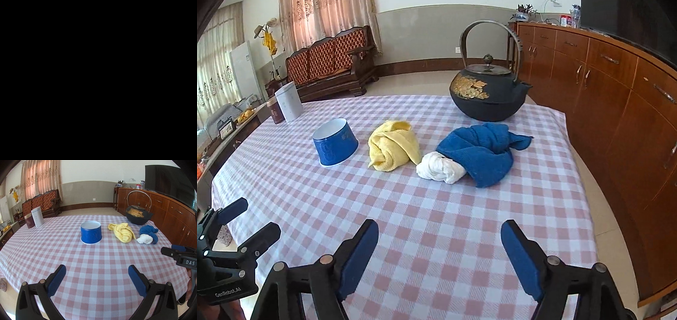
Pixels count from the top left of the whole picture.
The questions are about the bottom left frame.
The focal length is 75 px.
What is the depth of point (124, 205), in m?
1.650
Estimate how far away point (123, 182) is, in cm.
167.9
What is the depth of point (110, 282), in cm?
14.9
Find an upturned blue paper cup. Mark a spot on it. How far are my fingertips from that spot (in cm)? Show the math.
Where the fingertips would meet: at (96, 263), depth: about 13.1 cm
Upturned blue paper cup: at (91, 232), depth: about 23.2 cm
Forward = object depth - fingertip depth = 23.2 - 13.1 = 10.1 cm
Right of the fingertips: about -1.5 cm
Down from the fingertips: about -6.9 cm
Distance = sqrt(forward^2 + right^2 + down^2) = sqrt(10.1^2 + (-1.5)^2 + (-6.9)^2) = 12.3 cm
